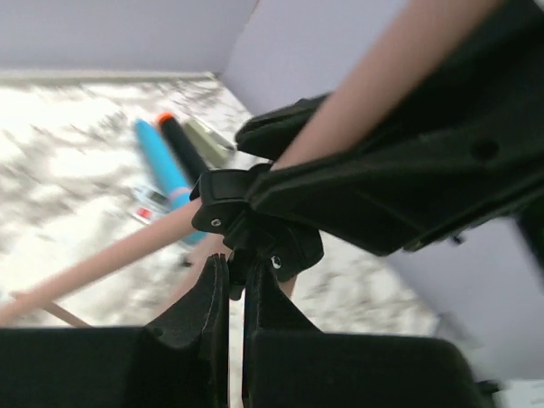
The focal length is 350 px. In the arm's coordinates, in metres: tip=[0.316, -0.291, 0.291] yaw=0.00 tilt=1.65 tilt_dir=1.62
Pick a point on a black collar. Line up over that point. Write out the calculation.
Black collar: at (255, 226)
Going straight down, the gripper lands at: (242, 265)
Gap right in the picture: about -0.002 m
Gap up in the picture: about 0.009 m
Picture right, in the arm's axes = (cos(yaw), sin(yaw)) = (cos(0.00), sin(0.00)) = (1.000, 0.000)
Picture up, in the arm's axes = (-sin(yaw), cos(yaw)) = (0.000, 1.000)
Move = gap right * picture right + gap up * picture up = -0.002 * (1.000, 0.000) + 0.009 * (0.000, 1.000) = (-0.002, 0.009) m
Goal = tip + move = (0.316, -0.291) + (-0.002, 0.009) = (0.314, -0.282) m
Length of the move = sqrt((-0.002)^2 + 0.009^2) = 0.009 m
Already lined up (within 0.02 m)? 0.009 < 0.02, so yes
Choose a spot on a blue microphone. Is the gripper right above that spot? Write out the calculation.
Blue microphone: at (161, 162)
Going straight down, the gripper lands at: (242, 265)
Gap right in the picture: about -0.026 m
Gap up in the picture: about 0.337 m
Picture right, in the arm's axes = (cos(yaw), sin(yaw)) = (cos(0.00), sin(0.00)) = (1.000, 0.000)
Picture up, in the arm's axes = (-sin(yaw), cos(yaw)) = (0.000, 1.000)
Move = gap right * picture right + gap up * picture up = -0.026 * (1.000, 0.000) + 0.337 * (0.000, 1.000) = (-0.026, 0.337) m
Goal = tip + move = (0.316, -0.291) + (-0.026, 0.337) = (0.290, 0.046) m
Length of the move = sqrt((-0.026)^2 + 0.337^2) = 0.338 m
Lined up (within 0.02 m)? 0.338 >= 0.02, so no
